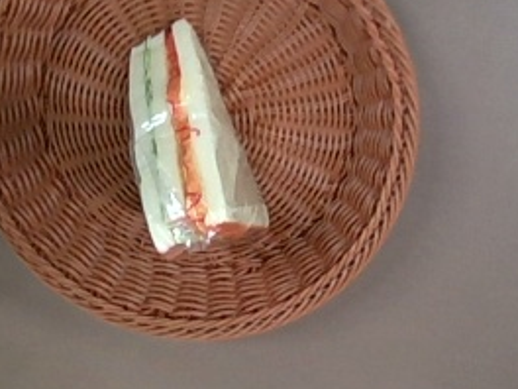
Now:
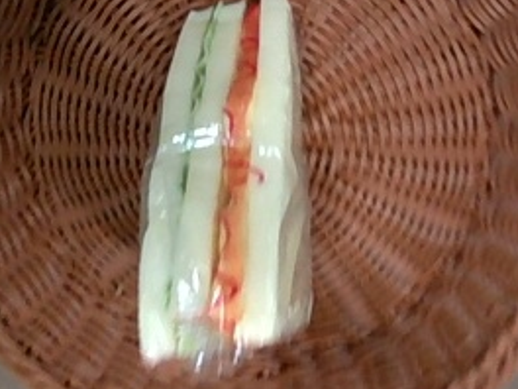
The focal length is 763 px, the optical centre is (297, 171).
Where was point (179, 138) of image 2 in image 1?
[145, 124]
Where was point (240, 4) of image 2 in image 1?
[161, 35]
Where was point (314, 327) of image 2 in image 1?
[274, 226]
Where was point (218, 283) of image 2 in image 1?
[189, 198]
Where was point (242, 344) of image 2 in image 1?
[211, 226]
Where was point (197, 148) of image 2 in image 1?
[156, 126]
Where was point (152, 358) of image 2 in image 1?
[164, 253]
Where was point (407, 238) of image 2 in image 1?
[313, 151]
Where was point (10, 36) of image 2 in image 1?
[25, 97]
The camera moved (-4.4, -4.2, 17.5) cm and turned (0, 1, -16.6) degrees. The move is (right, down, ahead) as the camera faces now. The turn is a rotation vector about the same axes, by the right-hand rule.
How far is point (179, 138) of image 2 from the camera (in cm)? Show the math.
In image 1: (145, 124)
Lens distortion: small
With the camera's turn undone = (145, 124) rotated by (0, -1, 16.6) degrees = (151, 80)
Shift in y = 80 − 138 = -58 px
Pixels from centre = 80 − 171 = -91 px
Depth = (focal length × move down − pixels from centre × move ahead) / shift = (763 × (-4.2) − (-91) × 17.5) / (-58) = (-3204.6 − (-1592.5)) / (-58) = -1612.1 / (-58) = 27.8 cm
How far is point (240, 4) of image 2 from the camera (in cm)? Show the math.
In image 1: (161, 35)
Lens distortion: small
With the camera's turn undone = (161, 35) rotated by (0, -1, 16.6) degrees = (192, -1)
Shift in x = 192 − 240 = -48 px
Pixels from centre = 192 − 297 = -105 px
Depth = (focal length × move right − pixels from centre × move ahead) / shift = (763 × (-4.4) − (-105) × 17.5) / (-48) = (-3357.2 − (-1837.5)) / (-48) = -1519.7 / (-48) = 31.7 cm
